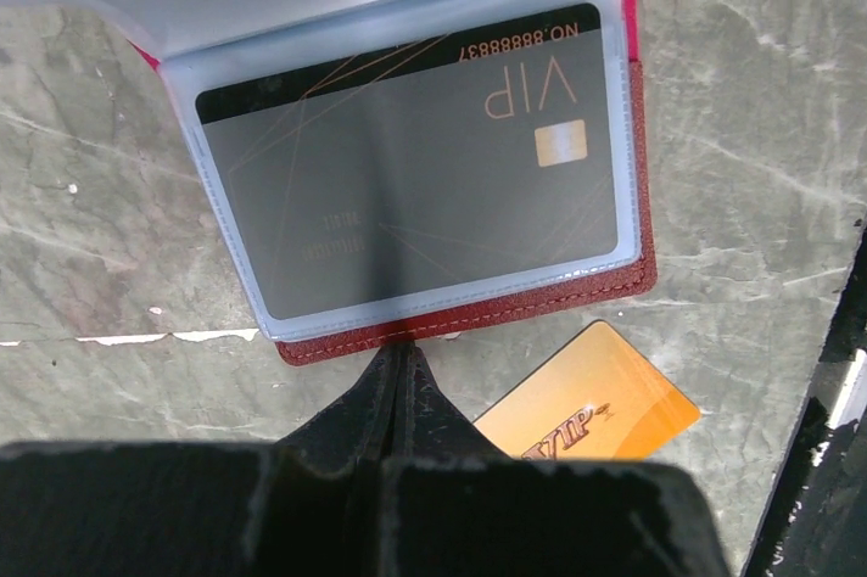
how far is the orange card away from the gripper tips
6.3 centimetres
